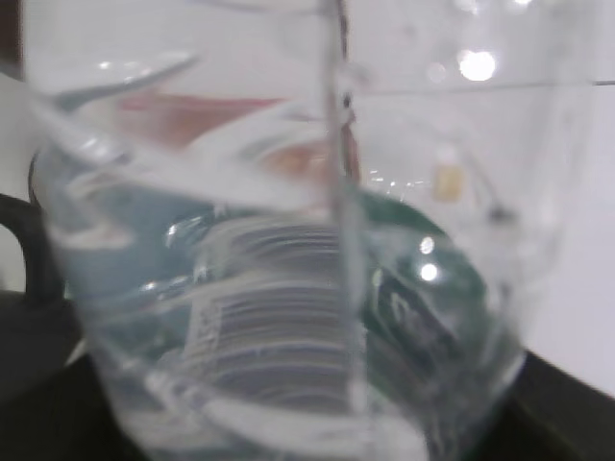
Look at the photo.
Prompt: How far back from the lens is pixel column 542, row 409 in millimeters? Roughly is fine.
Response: 63 millimeters

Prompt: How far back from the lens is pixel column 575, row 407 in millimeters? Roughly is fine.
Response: 63 millimeters

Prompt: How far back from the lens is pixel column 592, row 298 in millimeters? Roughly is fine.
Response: 303 millimeters

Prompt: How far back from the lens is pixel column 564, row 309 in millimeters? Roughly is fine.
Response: 304 millimeters

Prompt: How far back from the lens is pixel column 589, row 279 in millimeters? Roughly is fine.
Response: 306 millimeters

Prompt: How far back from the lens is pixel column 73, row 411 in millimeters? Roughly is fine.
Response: 64 millimeters

